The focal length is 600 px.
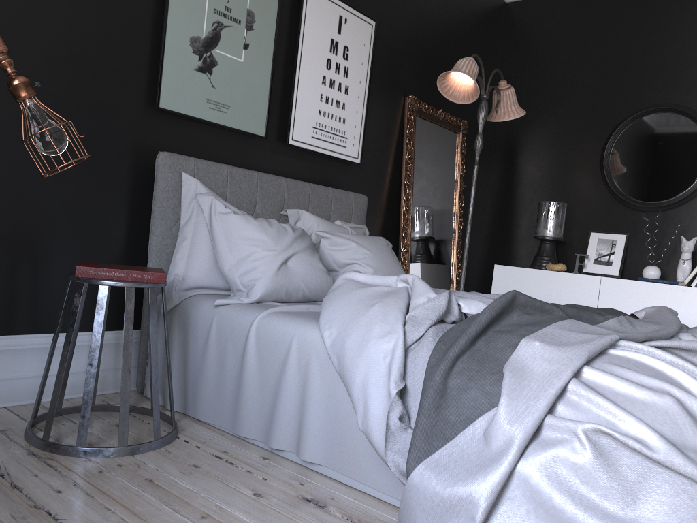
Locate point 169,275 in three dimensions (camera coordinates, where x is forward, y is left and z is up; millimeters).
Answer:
(3095, 920, -10)

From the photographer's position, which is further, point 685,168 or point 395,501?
point 685,168

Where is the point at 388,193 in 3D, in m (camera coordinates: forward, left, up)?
(4.94, -0.33, 0.66)

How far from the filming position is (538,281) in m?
5.14

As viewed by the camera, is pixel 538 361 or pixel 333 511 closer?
pixel 538 361

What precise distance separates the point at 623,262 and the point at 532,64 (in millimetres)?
2135

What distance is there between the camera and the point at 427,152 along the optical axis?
5216mm

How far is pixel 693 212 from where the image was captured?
4997mm

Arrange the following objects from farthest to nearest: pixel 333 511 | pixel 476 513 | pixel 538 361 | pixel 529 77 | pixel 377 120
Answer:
pixel 529 77 > pixel 377 120 > pixel 333 511 > pixel 538 361 > pixel 476 513

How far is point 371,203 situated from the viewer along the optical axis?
478cm

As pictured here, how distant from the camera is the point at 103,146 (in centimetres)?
304

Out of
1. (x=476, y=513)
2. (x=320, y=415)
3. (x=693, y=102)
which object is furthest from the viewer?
(x=693, y=102)

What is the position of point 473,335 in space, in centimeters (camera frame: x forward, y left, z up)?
(200, -41, -21)

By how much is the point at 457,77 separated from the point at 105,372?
3133 millimetres

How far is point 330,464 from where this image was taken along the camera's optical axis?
92.7 inches

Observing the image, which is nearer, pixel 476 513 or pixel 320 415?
pixel 476 513

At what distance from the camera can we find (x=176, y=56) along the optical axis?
3.25 metres

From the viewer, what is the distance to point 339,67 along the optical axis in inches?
167

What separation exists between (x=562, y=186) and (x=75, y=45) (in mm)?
4361

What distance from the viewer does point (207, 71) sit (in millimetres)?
3406

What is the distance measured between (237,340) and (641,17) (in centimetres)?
476

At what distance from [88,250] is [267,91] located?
148 cm

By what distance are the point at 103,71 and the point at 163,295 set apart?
125 cm
